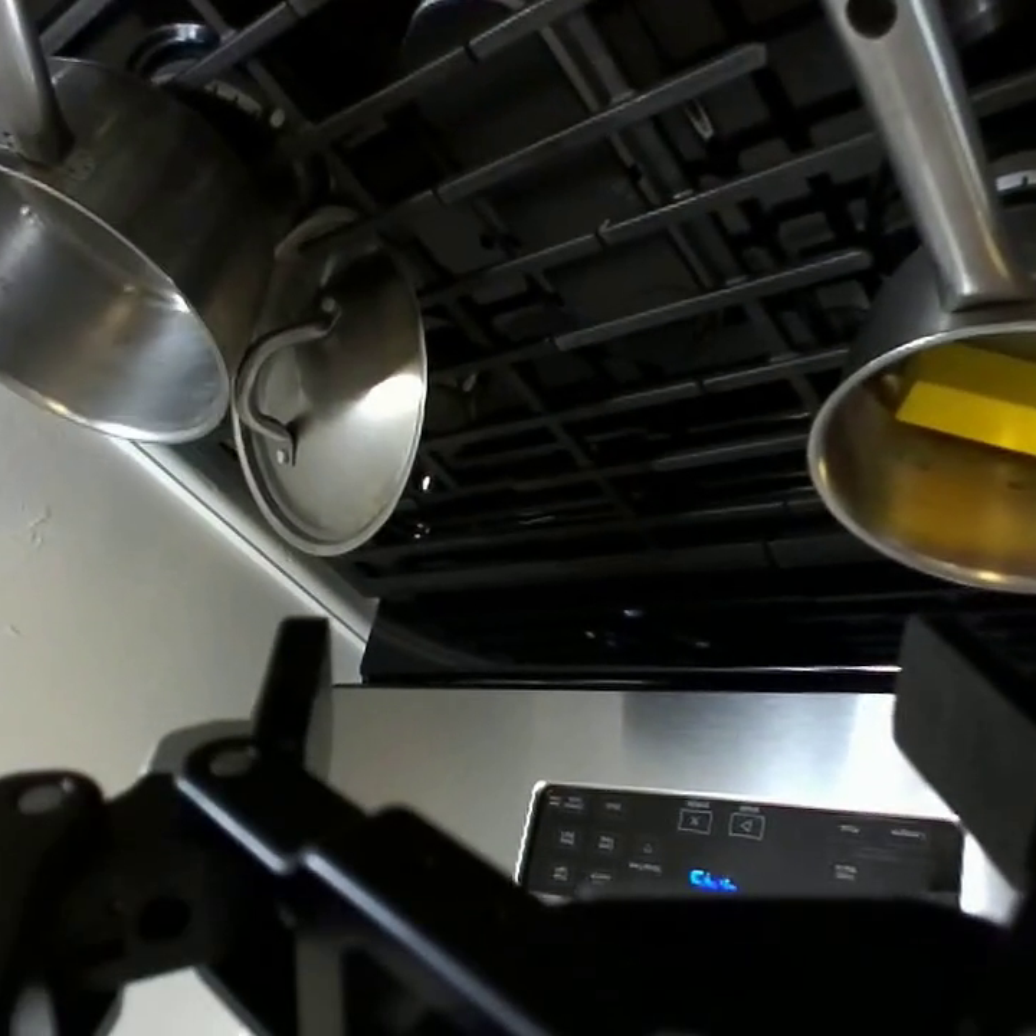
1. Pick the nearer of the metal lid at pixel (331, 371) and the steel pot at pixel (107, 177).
The steel pot.
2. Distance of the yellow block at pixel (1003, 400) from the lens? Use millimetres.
Roughly 427 millimetres.
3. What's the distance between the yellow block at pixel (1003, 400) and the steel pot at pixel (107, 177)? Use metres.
Roughly 0.381 metres.
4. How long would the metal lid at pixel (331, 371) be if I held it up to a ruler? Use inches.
Roughly 6.3 inches.
